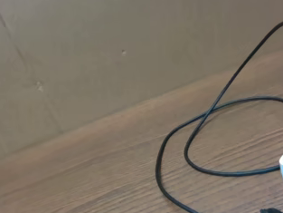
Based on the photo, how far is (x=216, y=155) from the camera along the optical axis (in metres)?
0.398

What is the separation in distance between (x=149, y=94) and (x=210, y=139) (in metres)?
0.230

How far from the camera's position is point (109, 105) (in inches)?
25.05

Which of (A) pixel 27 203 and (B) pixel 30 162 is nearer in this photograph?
(A) pixel 27 203

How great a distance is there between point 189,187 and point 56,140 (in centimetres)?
35.9

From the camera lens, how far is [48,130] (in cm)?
64.6

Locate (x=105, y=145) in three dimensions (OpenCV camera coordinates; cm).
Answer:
(-6.7, 7.1, 53.1)

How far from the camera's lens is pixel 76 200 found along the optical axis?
1.370 feet

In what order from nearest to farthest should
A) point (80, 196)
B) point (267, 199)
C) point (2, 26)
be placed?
point (267, 199)
point (80, 196)
point (2, 26)

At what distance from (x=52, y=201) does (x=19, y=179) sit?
0.136 metres

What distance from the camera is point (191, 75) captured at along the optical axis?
628 millimetres

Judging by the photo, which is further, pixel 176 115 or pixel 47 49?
pixel 47 49

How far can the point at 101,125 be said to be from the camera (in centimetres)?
61.2

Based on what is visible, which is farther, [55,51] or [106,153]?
[55,51]

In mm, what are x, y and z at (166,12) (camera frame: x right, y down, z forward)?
(47, -181, 576)

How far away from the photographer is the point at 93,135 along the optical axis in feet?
1.906

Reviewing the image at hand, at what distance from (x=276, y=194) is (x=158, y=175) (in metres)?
0.146

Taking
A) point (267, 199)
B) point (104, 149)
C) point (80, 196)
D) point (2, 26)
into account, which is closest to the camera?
point (267, 199)

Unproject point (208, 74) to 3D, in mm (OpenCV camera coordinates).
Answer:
(138, -66, 630)

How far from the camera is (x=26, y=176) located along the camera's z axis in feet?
1.749

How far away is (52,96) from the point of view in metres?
0.619

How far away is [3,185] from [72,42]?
0.309 m

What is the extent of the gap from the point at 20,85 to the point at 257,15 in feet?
1.635
